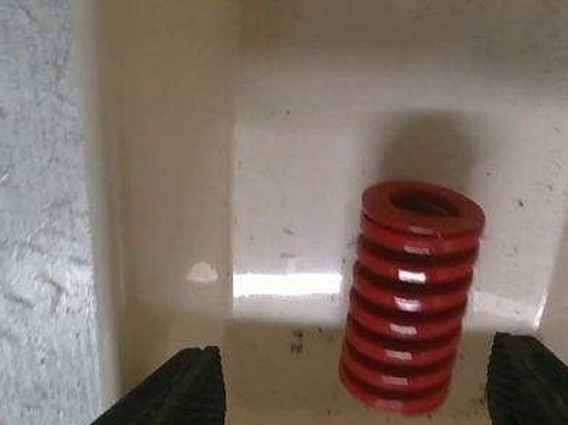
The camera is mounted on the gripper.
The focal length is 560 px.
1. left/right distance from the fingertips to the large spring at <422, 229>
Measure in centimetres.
My estimate is 1.6 cm right.
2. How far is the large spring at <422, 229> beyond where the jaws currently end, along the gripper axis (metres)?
I'd say 0.034 m.
